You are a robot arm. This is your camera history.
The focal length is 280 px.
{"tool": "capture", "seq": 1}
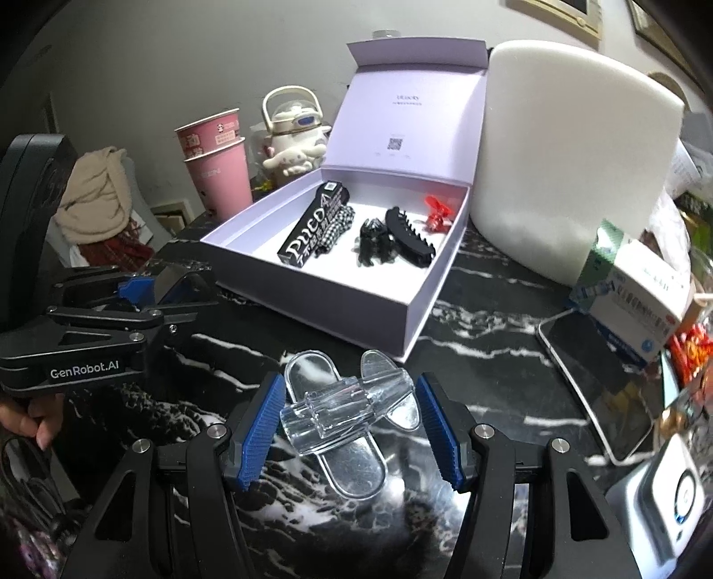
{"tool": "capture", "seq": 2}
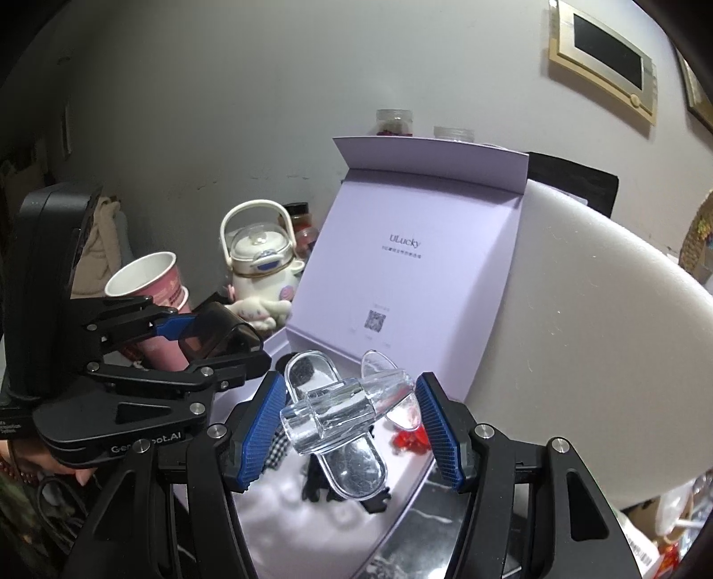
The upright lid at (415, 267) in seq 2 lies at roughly 27.1 centimetres from the camera.
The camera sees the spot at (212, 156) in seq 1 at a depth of 26.0 centimetres.
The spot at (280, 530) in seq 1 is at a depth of 11.6 centimetres.
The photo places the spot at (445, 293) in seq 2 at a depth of 25.2 centimetres.
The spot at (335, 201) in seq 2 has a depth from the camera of 33.6 centimetres.
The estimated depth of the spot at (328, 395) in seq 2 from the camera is 11.0 centimetres.
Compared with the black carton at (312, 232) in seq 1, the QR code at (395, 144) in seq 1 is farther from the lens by 4.6 centimetres.
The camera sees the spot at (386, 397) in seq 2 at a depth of 11.1 centimetres.
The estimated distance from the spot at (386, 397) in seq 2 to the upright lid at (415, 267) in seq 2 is 18.4 centimetres.
